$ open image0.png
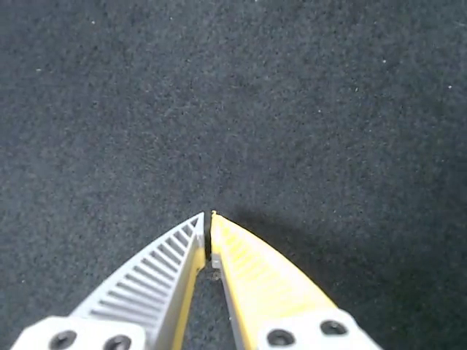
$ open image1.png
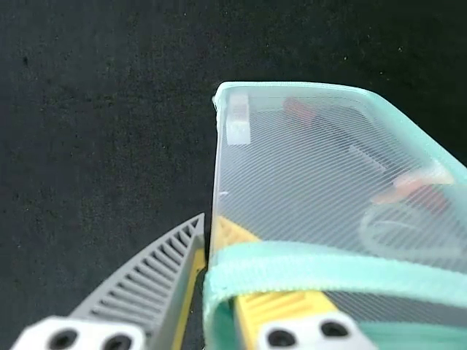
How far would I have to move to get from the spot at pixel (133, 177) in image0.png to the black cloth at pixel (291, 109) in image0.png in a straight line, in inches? ~3.8 inches
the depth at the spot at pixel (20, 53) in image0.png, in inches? The depth is 8.2 inches.
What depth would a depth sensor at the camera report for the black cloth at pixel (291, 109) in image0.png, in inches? The black cloth at pixel (291, 109) in image0.png sits about 6.8 inches away.
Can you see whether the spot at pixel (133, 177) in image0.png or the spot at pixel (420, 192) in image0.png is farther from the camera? The spot at pixel (133, 177) in image0.png is further away.
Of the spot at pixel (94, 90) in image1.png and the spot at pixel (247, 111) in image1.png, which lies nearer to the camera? Closer: the spot at pixel (247, 111) in image1.png
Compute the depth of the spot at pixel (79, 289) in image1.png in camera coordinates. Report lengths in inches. Estimated at 11.9 inches.
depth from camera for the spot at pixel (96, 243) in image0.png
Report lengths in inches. The spot at pixel (96, 243) in image0.png sits about 7.3 inches away.
